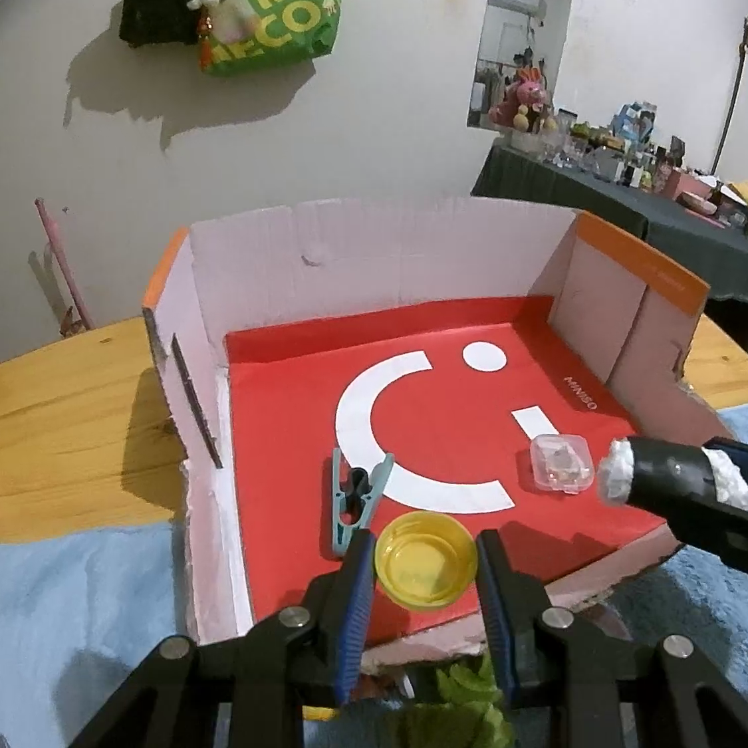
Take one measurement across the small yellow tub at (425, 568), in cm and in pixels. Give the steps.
Actual size ≈ 3.0 cm
Edge pixels: (426, 510), (426, 612)
Size in pixels = 612 − 510 = 102 px
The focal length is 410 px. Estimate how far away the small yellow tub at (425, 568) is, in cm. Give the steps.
Depth = focal length × actual size / size in pixels = 410 × 3.0 / 102 = 12.1 cm
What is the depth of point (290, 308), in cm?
24.9
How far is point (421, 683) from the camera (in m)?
0.14
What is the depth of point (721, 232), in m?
0.86
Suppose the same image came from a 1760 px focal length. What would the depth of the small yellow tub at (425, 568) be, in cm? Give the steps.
Depth = focal length × actual size / size in pixels = 1760 × 3.0 / 102 = 51.8 cm
